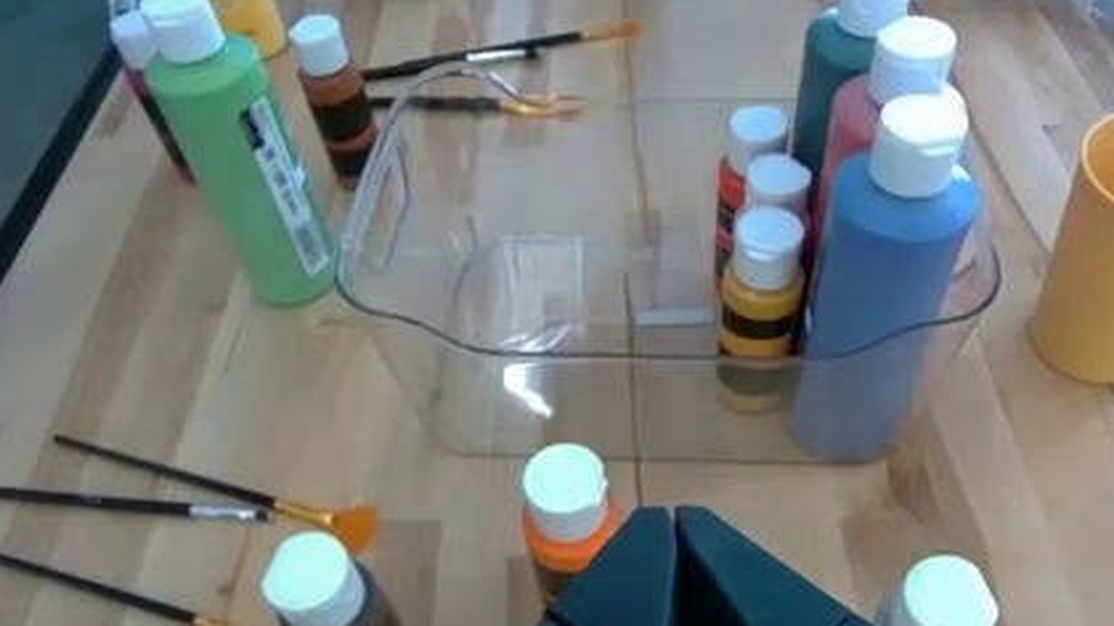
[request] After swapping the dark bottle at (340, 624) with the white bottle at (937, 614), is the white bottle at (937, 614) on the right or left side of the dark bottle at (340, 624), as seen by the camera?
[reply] left
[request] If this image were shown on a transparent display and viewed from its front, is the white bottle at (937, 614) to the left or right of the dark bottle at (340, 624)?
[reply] right
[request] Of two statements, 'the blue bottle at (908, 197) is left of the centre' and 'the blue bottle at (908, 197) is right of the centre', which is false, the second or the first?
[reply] the first
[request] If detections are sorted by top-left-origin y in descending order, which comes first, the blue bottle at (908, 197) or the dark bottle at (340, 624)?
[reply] the dark bottle
